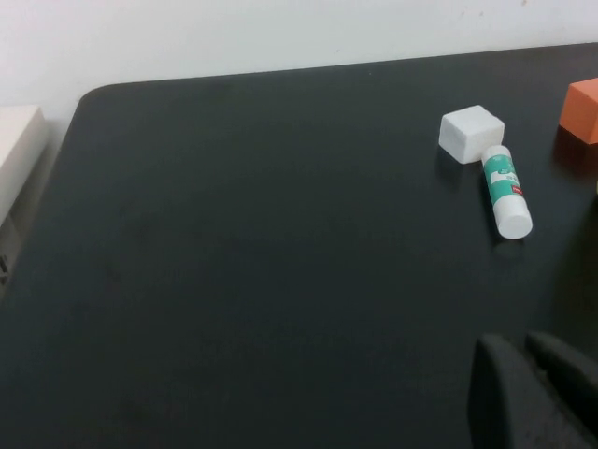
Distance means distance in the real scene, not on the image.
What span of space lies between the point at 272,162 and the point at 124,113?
0.551 feet

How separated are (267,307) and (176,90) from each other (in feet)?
1.039

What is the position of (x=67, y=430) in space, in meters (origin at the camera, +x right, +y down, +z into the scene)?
(-0.108, 0.093, 0.264)

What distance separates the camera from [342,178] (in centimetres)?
42.4

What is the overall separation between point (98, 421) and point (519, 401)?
0.755 feet

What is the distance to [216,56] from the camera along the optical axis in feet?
1.892

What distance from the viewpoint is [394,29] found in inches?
23.07

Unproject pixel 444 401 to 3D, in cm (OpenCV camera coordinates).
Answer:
(6.7, 8.1, 26.9)

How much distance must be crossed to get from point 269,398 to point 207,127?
0.289m

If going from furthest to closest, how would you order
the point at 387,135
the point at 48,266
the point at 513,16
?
the point at 513,16
the point at 387,135
the point at 48,266

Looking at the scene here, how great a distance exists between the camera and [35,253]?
14.48 inches

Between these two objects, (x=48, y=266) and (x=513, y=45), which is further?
(x=513, y=45)

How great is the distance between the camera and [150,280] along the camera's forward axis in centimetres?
34.4

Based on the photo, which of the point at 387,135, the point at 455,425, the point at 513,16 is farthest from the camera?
the point at 513,16

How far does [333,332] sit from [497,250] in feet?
0.402

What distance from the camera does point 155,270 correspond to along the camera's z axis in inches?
13.78

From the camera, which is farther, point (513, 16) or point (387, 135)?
point (513, 16)

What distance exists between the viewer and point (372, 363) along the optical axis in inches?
11.33

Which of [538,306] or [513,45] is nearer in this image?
[538,306]

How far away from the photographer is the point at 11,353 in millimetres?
303

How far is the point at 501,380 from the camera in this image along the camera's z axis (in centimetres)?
9.5

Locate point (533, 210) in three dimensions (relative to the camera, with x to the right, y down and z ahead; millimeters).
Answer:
(156, -13, 383)

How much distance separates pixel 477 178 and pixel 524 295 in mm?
121
